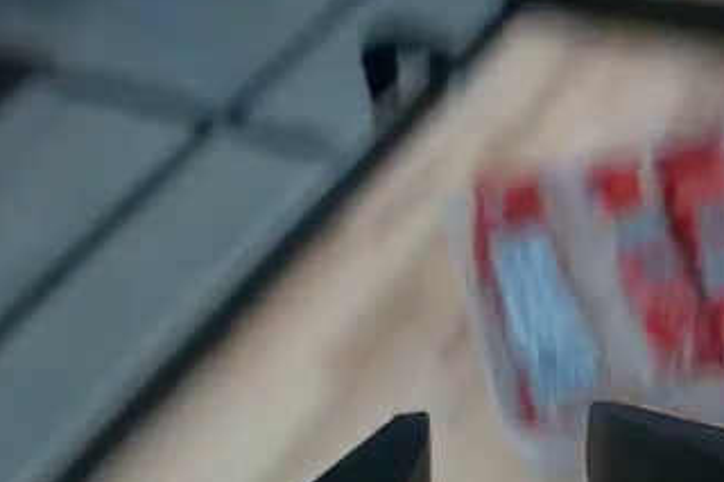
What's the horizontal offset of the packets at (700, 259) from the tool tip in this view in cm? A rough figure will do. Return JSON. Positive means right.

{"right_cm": 13}

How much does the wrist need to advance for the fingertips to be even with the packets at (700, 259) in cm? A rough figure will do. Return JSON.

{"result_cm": 29}

